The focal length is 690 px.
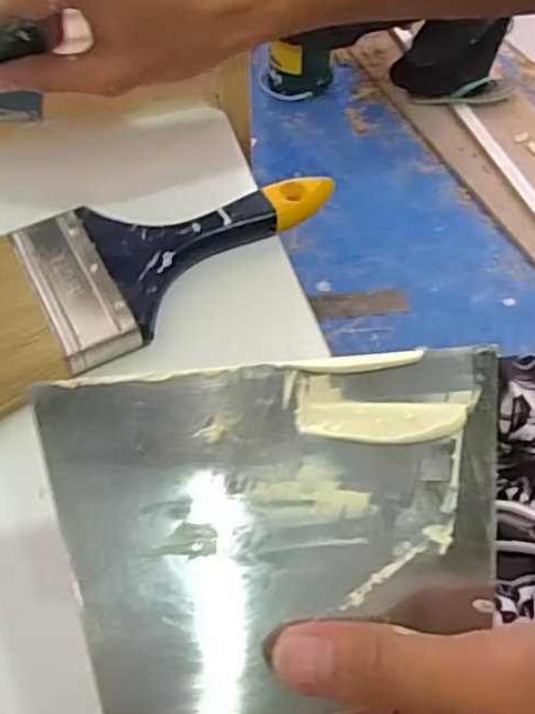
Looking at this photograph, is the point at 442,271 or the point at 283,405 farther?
the point at 442,271

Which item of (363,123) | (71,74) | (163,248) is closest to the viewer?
(71,74)

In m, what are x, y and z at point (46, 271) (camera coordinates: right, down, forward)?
(-0.114, -0.044, 0.350)

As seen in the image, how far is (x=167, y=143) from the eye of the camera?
1.453ft

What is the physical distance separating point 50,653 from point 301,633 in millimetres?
130

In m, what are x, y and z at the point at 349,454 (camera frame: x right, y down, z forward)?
(0.024, 0.029, 0.214)

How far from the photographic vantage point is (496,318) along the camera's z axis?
4.568 feet

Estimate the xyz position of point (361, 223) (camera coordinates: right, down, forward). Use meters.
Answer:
(0.206, -0.294, 1.502)

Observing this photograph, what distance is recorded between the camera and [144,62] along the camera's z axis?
312 millimetres

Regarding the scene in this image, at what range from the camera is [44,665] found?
0.280m

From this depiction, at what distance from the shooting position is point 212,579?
0.661 feet

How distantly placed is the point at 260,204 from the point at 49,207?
0.428ft

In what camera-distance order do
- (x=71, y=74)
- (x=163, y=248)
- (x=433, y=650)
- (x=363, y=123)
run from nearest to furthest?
(x=433, y=650), (x=71, y=74), (x=163, y=248), (x=363, y=123)

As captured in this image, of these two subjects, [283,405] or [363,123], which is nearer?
[283,405]

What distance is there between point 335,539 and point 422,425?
0.142 ft

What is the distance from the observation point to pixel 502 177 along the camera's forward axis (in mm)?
1607

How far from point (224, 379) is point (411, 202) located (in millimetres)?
1435

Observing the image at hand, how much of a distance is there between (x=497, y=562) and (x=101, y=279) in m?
0.284

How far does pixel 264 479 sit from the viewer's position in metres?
0.206

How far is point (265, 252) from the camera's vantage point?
0.392m

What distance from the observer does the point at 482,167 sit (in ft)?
5.278

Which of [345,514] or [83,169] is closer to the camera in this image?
[345,514]

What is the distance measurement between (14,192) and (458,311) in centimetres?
112.2
